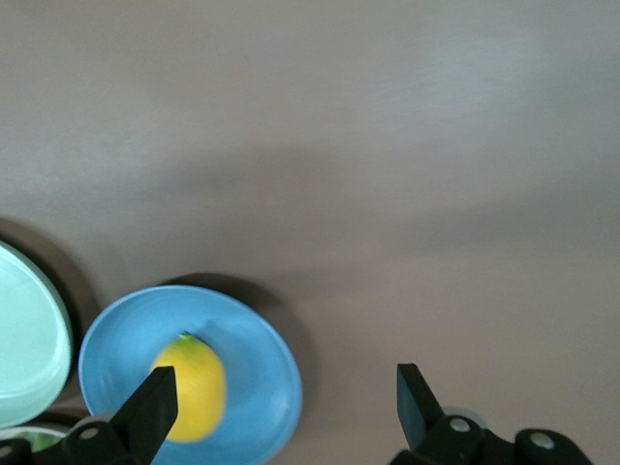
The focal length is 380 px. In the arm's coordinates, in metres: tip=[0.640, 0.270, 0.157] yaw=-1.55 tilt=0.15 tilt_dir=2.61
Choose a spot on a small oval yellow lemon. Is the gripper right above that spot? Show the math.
Small oval yellow lemon: at (199, 368)
Going straight down, the gripper lands at: (312, 259)
Offset right in the image ≈ -0.090 m
Offset up in the image ≈ -0.078 m
Image right, in the arm's axes = (cos(yaw), sin(yaw)) = (cos(-1.55), sin(-1.55)) = (0.021, -1.000)
Image up, in the arm's axes = (-sin(yaw), cos(yaw)) = (1.000, 0.021)
Move = offset right * image right + offset up * image up = -0.090 * (0.021, -1.000) + (-0.078) * (1.000, 0.021) = (-0.080, 0.088) m
Target = tip + move = (0.640, 0.270) + (-0.080, 0.088) = (0.560, 0.358) m
Distance to move = sqrt((-0.080)^2 + 0.088^2) = 0.119 m
Lined up (within 0.02 m)? 0.119 >= 0.02, so no
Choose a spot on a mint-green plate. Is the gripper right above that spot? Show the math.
Mint-green plate: at (35, 326)
Going straight down, the gripper lands at: (312, 259)
Offset right in the image ≈ -0.250 m
Offset up in the image ≈ -0.062 m
Image right, in the arm's axes = (cos(yaw), sin(yaw)) = (cos(-1.55), sin(-1.55)) = (0.021, -1.000)
Image up, in the arm's axes = (-sin(yaw), cos(yaw)) = (1.000, 0.021)
Move = offset right * image right + offset up * image up = -0.250 * (0.021, -1.000) + (-0.062) * (1.000, 0.021) = (-0.067, 0.249) m
Target = tip + move = (0.640, 0.270) + (-0.067, 0.249) = (0.573, 0.519) m
Distance to move = sqrt((-0.067)^2 + 0.249^2) = 0.258 m
Lined up (within 0.02 m)? 0.258 >= 0.02, so no
